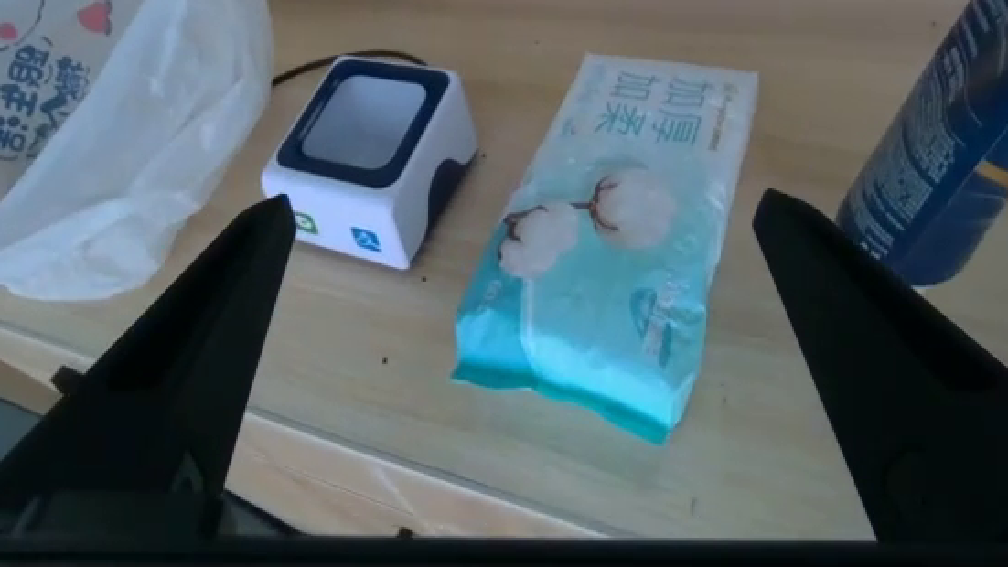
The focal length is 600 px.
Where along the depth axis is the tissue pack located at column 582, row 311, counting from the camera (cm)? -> 26.0 cm
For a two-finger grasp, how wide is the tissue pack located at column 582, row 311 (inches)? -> 4.1 in
